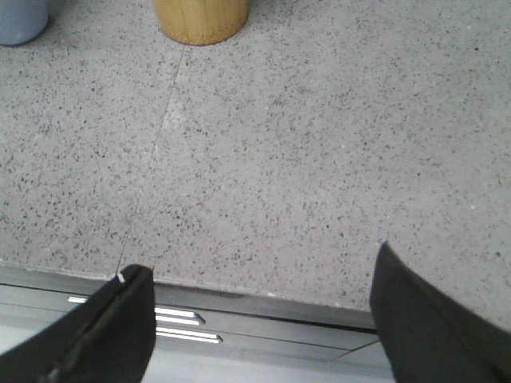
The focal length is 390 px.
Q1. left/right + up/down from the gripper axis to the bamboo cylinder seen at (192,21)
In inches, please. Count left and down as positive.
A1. (2.0, -3.1)

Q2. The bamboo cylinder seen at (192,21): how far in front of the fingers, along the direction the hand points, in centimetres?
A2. 23.6

